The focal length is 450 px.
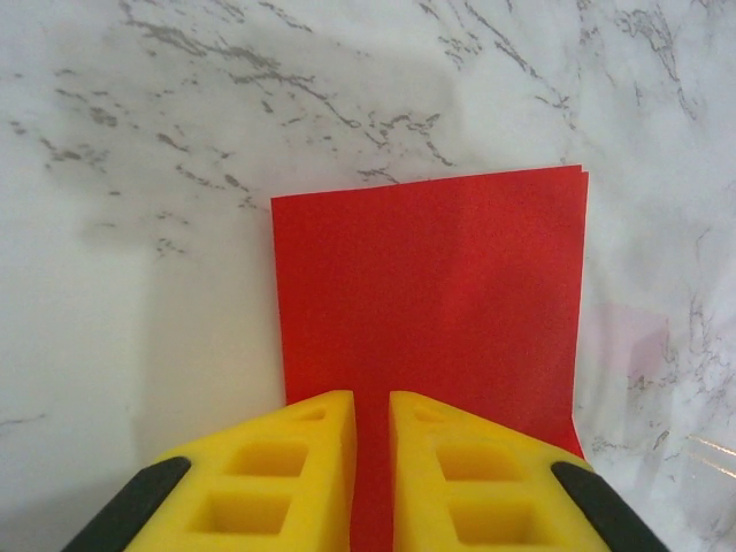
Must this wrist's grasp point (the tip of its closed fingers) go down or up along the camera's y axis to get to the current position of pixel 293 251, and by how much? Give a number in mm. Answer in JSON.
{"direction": "up", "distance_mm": 34}

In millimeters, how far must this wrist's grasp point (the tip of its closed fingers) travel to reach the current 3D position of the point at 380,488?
20

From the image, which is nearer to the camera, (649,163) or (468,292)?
(468,292)

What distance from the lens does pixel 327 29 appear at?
0.08 metres

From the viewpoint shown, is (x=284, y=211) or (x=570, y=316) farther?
(x=570, y=316)

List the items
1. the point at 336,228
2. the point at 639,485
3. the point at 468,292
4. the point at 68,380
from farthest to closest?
the point at 639,485 > the point at 468,292 > the point at 336,228 > the point at 68,380

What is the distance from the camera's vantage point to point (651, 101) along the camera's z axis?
0.483ft

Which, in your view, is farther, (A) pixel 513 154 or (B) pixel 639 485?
(B) pixel 639 485

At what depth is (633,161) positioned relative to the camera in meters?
0.15

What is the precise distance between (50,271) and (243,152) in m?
0.03

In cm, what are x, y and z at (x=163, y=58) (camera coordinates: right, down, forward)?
(-2.9, -3.1, 6.4)

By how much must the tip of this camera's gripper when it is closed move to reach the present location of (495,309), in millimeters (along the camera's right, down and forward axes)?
(32, -21, 19)

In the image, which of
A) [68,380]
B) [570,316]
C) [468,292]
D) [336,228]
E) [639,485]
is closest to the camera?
[68,380]

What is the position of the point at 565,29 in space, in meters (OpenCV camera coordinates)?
(0.052, -0.063, 0.116)

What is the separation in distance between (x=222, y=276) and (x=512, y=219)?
73 mm

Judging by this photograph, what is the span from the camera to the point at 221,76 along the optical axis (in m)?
0.07

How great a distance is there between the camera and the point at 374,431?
97 millimetres

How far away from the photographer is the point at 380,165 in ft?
0.29

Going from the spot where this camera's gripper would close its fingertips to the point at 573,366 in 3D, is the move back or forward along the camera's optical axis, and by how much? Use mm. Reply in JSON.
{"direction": "forward", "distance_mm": 45}

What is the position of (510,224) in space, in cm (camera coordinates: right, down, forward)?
(3.6, -1.2, 11.2)

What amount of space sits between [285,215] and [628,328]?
14.1cm

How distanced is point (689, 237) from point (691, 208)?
12 mm

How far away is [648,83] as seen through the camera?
0.14 meters

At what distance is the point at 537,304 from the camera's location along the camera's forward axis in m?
0.12

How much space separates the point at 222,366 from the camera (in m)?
0.08

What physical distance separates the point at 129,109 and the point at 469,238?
0.07m
